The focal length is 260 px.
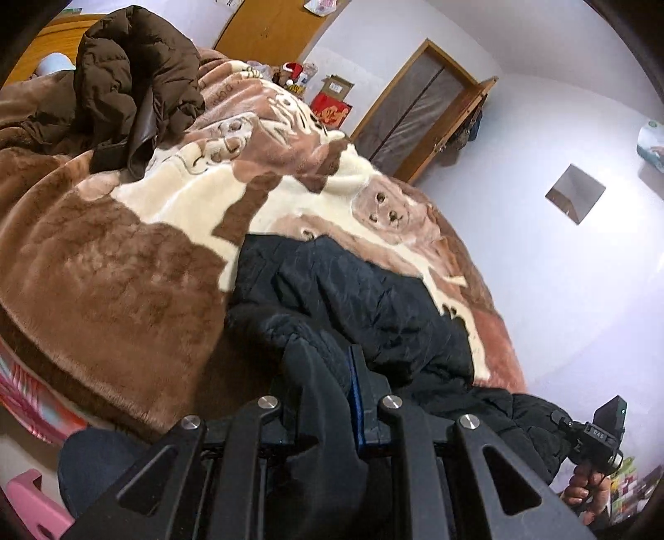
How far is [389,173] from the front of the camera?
313.9 centimetres

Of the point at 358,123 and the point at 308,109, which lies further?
the point at 358,123

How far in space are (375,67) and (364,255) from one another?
2656mm

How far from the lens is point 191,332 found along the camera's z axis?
0.27m

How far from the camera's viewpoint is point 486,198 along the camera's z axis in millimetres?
1761

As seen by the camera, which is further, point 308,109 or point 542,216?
point 542,216

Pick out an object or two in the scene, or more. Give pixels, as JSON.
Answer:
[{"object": "black quilted padded jacket", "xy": [356, 299]}]

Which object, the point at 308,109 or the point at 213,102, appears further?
the point at 308,109

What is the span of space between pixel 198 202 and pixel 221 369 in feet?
1.09

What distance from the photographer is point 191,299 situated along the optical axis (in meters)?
0.30

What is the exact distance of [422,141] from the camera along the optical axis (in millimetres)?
2652

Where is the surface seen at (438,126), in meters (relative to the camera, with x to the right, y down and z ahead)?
(1.267, -1.815, 2.315)

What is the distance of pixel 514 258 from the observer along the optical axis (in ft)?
4.54

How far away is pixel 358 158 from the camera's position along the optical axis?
2.547 feet

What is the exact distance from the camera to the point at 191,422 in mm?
66

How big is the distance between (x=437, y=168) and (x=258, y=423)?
3124 millimetres

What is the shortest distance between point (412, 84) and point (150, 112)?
121.82 inches

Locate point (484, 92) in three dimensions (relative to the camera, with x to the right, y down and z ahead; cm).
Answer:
(146.5, -181.7, 153.5)
